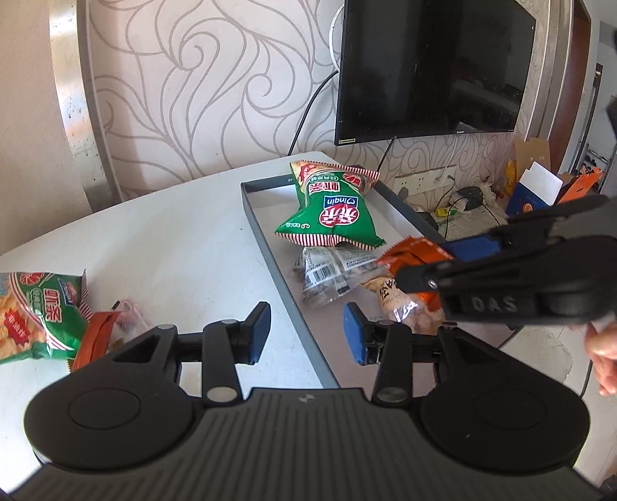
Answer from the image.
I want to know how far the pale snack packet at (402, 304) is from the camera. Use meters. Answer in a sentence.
Measured from the camera, the pale snack packet at (402, 304) is 0.22 m away.

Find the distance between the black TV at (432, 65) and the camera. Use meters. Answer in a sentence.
The distance from the camera to the black TV at (432, 65) is 0.55 m.

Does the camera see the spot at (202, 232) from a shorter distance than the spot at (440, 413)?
Nope

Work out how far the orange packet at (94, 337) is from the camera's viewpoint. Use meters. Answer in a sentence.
In this image, the depth of the orange packet at (94, 337) is roughly 0.17 m.

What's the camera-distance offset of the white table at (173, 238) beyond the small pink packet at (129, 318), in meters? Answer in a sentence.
In this image, the white table at (173, 238) is behind the small pink packet at (129, 318) by roughly 0.10 m.

